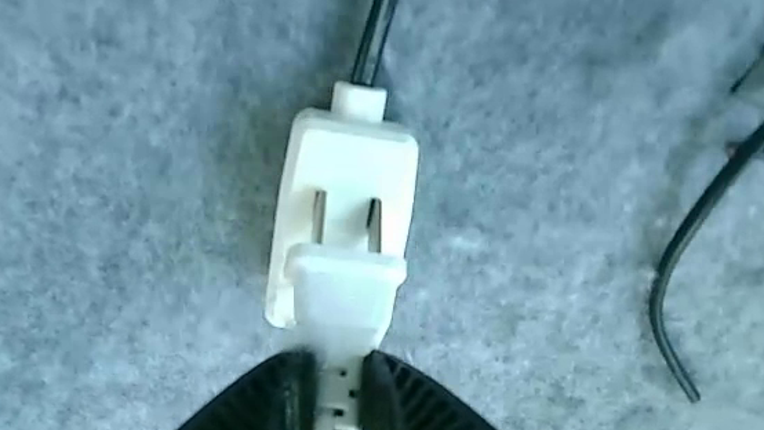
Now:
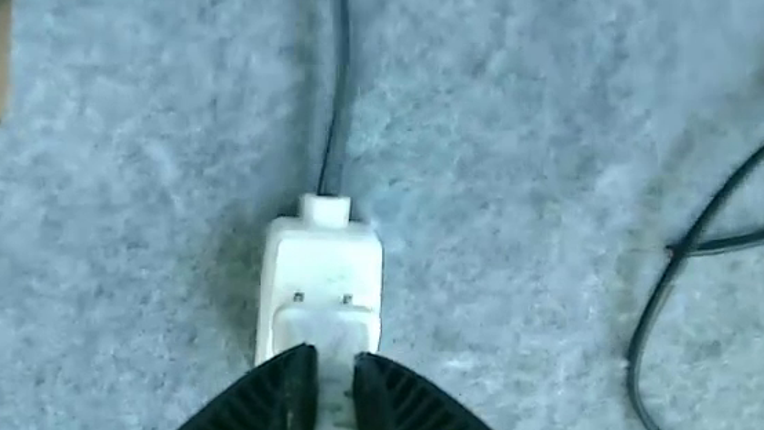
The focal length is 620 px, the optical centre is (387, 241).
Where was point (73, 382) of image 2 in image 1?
[25, 193]
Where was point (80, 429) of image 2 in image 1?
[30, 249]
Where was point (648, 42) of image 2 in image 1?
out of view
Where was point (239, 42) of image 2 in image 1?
out of view
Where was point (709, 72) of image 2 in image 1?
out of view
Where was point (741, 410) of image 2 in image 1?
out of view
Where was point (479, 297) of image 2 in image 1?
[499, 170]
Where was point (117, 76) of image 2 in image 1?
out of view
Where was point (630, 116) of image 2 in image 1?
out of view
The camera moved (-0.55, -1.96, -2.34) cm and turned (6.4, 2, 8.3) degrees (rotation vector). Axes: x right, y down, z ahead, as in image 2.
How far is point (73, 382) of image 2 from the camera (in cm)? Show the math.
In image 1: (25, 193)
Lens distortion: small
With the camera's turn undone = (25, 193) rotated by (-6.4, -2, -8.3) degrees = (-4, 317)
Disparity in x = -4 - 73 = -77 px
Pixels from centre = -4 - 387 = -391 px
Depth = (focal length * move right - pixels from centre * move ahead) / disparity = (620 * (-0.55) - (-391) * (-2.34)) / (-77) = (-341 - 914.94) / (-77) = -1255.94 / (-77) = 16.3 cm
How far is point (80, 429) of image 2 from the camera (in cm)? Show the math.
In image 1: (30, 249)
Lens distortion: small
With the camera's turn undone = (30, 249) rotated by (-6.4, -2, -8.3) degrees = (6, 374)
Disparity in x = 6 - 80 = -74 px
Pixels from centre = 6 - 387 = -381 px
Depth = (focal length * move right - pixels from centre * move ahead) / disparity = (620 * (-0.55) - (-381) * (-2.34)) / (-74) = (-341 - 891.54) / (-74) = -1232.54 / (-74) = 16.7 cm
